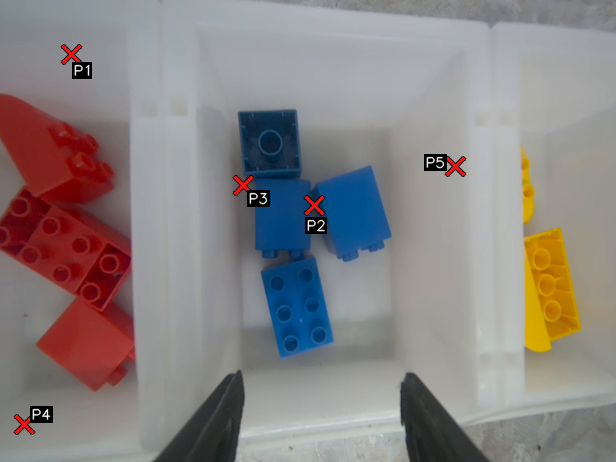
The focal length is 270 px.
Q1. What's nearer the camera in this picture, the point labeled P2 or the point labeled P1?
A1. point labeled P1

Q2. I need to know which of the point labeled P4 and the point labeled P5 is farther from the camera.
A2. point labeled P4

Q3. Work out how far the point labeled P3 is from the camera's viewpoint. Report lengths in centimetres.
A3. 17.1

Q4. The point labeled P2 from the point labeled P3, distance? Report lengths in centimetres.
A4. 4.6

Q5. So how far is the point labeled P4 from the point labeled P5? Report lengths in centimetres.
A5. 22.7

